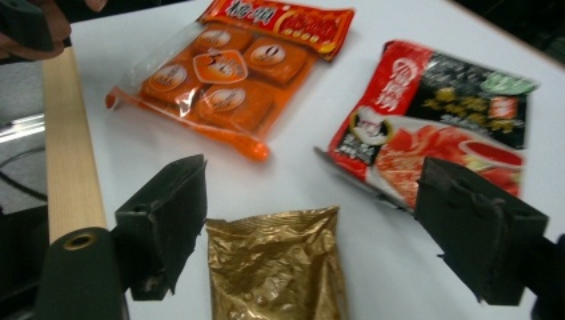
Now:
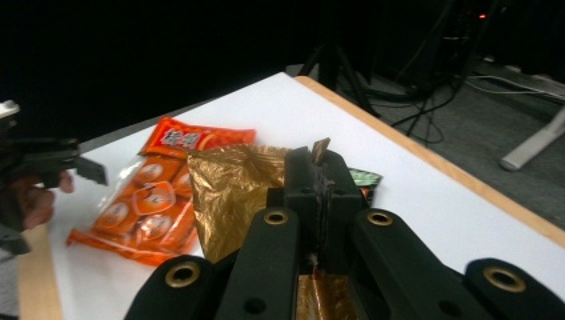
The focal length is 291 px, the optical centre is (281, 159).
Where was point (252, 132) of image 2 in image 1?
[349, 13]
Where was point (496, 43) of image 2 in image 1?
out of view
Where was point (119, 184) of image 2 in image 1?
[173, 48]
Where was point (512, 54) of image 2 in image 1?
out of view
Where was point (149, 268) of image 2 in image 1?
[211, 151]
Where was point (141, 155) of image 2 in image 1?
[201, 23]
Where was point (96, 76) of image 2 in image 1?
out of view
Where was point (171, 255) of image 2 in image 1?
[244, 134]
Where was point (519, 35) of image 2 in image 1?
out of view
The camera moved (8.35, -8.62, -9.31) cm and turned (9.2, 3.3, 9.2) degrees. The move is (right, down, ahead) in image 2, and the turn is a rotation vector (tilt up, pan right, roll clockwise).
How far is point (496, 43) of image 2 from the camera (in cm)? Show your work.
Match in image 1: out of view, so can't triangulate
Depth ≈ 177.6 cm
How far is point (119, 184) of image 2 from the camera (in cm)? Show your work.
Match in image 1: (173, 48)
Lens distortion: small
Without the rotation = (173, 48) rotated by (-9.2, -3.3, -9.2) degrees = (146, 116)
Shift in y = 116 − 184 = -68 px
Pixels from centre = 116 − 159 = -43 px
Depth = (focal length × move down − pixels from centre × move ahead) ÷ shift = (291 × (-8.62) − (-43) × (-9.31)) ÷ (-68) = (-2508.42 − 400.33) ÷ (-68) = -2908.75 ÷ (-68) = 42.8 cm
